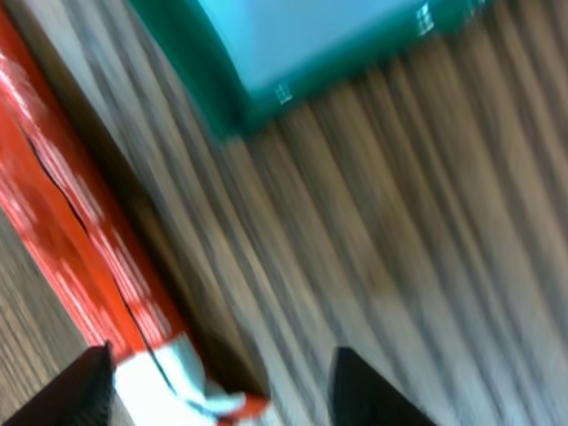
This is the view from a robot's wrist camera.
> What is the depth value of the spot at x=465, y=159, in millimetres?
Approx. 104mm
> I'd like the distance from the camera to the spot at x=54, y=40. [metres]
Approx. 0.110m
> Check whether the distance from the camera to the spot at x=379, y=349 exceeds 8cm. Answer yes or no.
Yes
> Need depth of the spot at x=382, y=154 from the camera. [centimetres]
Approx. 10.6cm
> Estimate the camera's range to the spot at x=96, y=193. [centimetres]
Approx. 11.5cm
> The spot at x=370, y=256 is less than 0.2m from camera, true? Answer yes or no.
Yes
